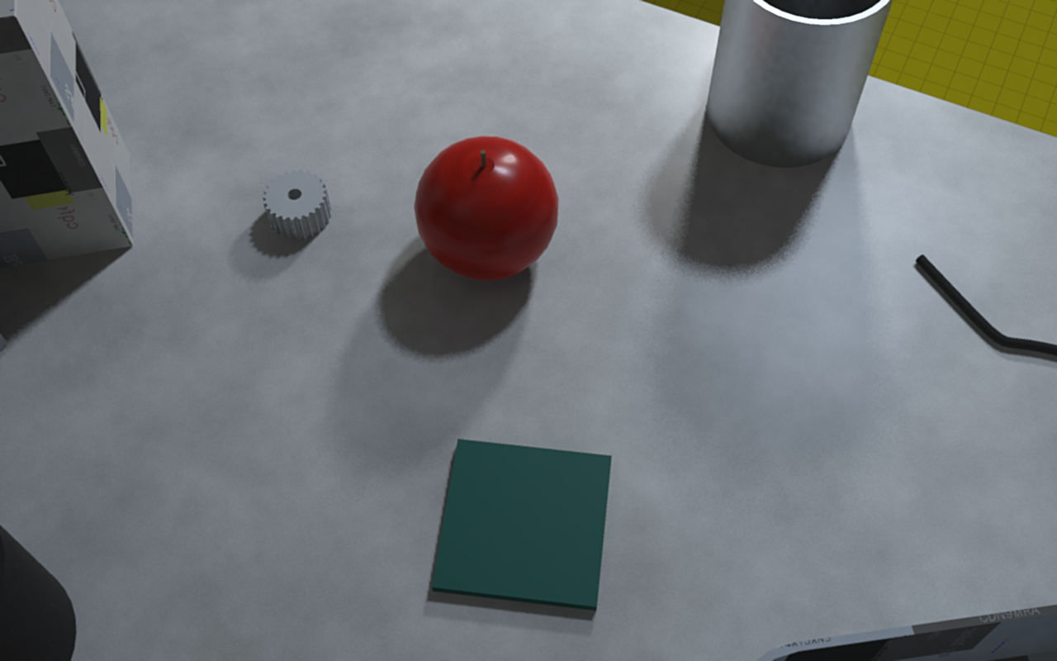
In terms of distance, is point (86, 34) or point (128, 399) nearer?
point (128, 399)

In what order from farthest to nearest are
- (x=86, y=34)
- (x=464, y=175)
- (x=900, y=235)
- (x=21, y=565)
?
(x=86, y=34) → (x=900, y=235) → (x=464, y=175) → (x=21, y=565)

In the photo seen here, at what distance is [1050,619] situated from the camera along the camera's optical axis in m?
0.461

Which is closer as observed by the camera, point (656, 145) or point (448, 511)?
point (448, 511)

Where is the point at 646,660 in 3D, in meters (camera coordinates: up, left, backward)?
(-0.145, -0.052, -0.511)

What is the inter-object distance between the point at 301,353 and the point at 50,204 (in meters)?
0.147

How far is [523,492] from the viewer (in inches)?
21.55

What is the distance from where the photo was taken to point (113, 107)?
68.4 centimetres

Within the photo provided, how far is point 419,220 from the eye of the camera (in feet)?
1.923

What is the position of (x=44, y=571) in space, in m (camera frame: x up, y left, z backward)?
(-0.104, 0.210, -0.505)

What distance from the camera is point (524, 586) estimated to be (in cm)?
52.3

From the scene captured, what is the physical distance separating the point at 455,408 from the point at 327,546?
0.092 metres

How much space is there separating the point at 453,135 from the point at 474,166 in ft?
0.349

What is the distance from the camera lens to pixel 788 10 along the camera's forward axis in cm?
66.1

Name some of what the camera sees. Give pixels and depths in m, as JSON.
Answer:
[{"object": "gear", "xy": [297, 204], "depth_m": 0.622}]

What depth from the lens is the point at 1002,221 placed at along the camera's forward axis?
634 millimetres

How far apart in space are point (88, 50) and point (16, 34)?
0.724 feet

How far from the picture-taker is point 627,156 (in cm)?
66.1
